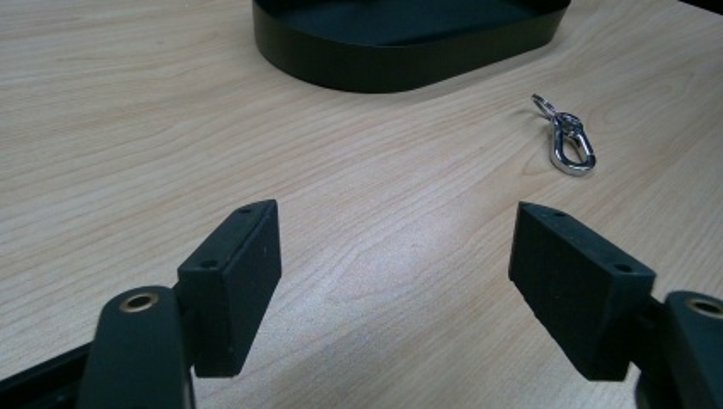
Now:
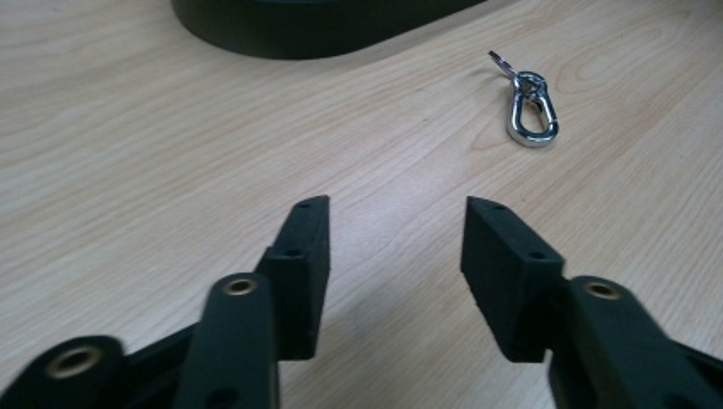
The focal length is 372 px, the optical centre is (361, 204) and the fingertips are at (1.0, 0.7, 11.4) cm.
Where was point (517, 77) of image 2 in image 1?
[557, 117]
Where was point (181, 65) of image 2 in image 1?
[270, 92]
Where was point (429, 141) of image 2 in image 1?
[486, 165]
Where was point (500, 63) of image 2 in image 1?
[542, 104]
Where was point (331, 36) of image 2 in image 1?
[398, 75]
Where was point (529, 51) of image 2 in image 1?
[561, 98]
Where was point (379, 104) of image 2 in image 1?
[441, 133]
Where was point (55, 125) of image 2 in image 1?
[171, 134]
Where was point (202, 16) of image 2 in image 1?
[281, 52]
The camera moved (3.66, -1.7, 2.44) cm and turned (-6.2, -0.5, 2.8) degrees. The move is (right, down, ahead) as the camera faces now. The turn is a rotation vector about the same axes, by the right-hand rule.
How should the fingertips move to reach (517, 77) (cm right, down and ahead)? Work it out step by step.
Match in image 1: (557, 117)
Lens distortion: small
Without the rotation = (557, 117) rotated by (6.2, 0.5, -2.8) degrees = (562, 63)
Parallax in x = 562 - 517 = 45 px
Pixels from centre = 562 - 361 = 201 px
Depth = (focal length * move right - pixels from centre * move ahead) / parallax = (372 * 3.66 - 201 * 2.44) / 45 = (1361.52 - 490.44) / 45 = 871.08 / 45 = 19.4 cm
Right of the camera ~ 8.2 cm
Down from the camera ~ -6.7 cm
From the fingertips = (right, down, depth) - fingertips = (8.2, -6.7, 19.4) - (1.0, 0.7, 11.4) = (7.2, -7.4, 8.0) cm
Between the fingers? no
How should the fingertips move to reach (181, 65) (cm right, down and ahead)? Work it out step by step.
Match in image 1: (270, 92)
Lens distortion: small
Without the rotation = (270, 92) rotated by (6.2, 0.5, -2.8) degrees = (263, 52)
Parallax in x = 263 - 181 = 82 px
Pixels from centre = 263 - 361 = -98 px
Depth = (focal length * move right - pixels from centre * move ahead) / parallax = (372 * 3.66 - (-98) * 2.44) / 82 = (1361.52 - (-239.12)) / 82 = 1600.64 / 82 = 19.5 cm
Right of the camera = (x - centre x) * depth / focal length = (181 - 361) * 19.5 / 372 = -9.4 cm
Down from the camera = (y - centre y) * depth / focal length = (65 - 204) * 19.5 / 372 = -7.3 cm
From the fingertips = (right, down, depth) - fingertips = (-9.4, -7.3, 19.5) - (1.0, 0.7, 11.4) = (-10.4, -8.0, 8.1) cm
Between the fingers? no
